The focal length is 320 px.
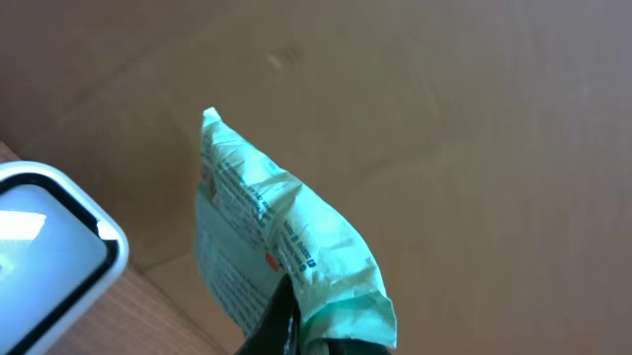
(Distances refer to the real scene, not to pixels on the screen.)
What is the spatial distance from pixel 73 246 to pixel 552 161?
0.31 m

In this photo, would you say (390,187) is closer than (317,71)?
No

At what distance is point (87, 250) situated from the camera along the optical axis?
7.35 inches

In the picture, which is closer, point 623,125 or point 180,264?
point 623,125

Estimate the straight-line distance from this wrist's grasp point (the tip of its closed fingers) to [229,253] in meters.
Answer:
0.04

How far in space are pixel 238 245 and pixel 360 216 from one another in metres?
0.16

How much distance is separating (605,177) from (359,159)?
170 millimetres

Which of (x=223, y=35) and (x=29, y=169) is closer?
(x=29, y=169)

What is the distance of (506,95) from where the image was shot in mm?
203

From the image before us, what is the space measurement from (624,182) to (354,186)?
18.6cm

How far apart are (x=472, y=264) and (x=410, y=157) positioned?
0.12 meters

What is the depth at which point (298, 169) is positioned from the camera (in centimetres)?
24.9

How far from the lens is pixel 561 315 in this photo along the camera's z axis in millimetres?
288

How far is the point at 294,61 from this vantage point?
0.692ft

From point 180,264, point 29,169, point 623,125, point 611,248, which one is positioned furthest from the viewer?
point 180,264

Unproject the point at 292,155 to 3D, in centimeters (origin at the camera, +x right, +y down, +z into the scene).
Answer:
(-1.5, -1.6, 24.4)

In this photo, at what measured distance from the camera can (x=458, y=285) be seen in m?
0.29

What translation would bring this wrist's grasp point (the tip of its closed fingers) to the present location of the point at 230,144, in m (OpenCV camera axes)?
(-0.031, -0.047, 0.026)

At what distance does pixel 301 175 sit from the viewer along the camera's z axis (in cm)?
25.1

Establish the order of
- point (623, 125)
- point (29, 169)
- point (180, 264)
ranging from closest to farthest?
point (29, 169)
point (623, 125)
point (180, 264)

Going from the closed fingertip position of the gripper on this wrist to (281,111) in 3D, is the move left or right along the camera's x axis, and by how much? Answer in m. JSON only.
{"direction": "left", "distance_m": 0.022}

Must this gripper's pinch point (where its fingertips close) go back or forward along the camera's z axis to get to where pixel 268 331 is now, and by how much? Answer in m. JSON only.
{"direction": "back", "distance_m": 0.033}

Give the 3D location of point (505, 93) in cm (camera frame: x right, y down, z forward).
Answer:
(12.3, -5.3, 20.3)

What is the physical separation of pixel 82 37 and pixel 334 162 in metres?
0.20

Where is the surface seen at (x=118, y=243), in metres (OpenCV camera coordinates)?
(-0.122, 0.042, 0.201)

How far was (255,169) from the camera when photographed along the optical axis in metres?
0.11

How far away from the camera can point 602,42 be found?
0.599 feet
